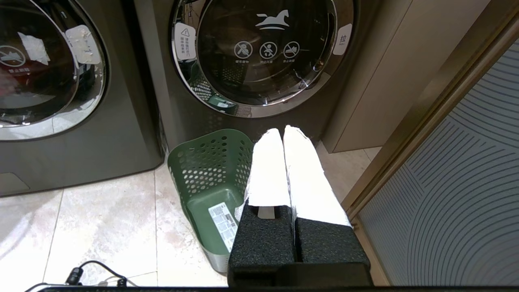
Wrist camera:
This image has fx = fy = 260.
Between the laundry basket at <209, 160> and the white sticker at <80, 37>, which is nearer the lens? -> the white sticker
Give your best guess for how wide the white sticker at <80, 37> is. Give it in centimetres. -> about 6.0 centimetres
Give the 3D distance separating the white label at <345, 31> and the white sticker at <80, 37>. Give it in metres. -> about 0.698 metres
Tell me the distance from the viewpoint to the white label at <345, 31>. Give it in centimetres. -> about 75.5 centimetres
